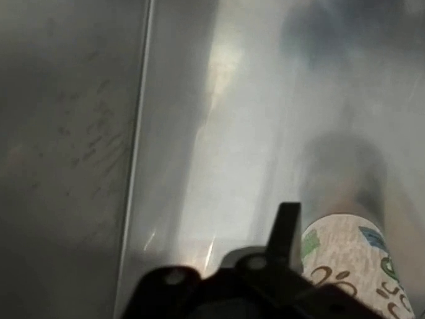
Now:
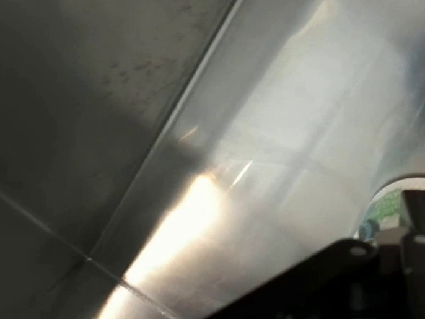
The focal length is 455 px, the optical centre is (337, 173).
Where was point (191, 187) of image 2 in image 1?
hidden
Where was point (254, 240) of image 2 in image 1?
hidden
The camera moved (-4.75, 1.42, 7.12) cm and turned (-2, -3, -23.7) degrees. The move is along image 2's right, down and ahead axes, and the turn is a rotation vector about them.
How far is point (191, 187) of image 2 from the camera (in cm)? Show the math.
Same point in image 1: hidden, so can't triangulate
Estimated depth ≈ 27.2 cm
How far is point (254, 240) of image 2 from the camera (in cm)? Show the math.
Same point in image 1: hidden, so can't triangulate
Estimated depth ≈ 27.9 cm
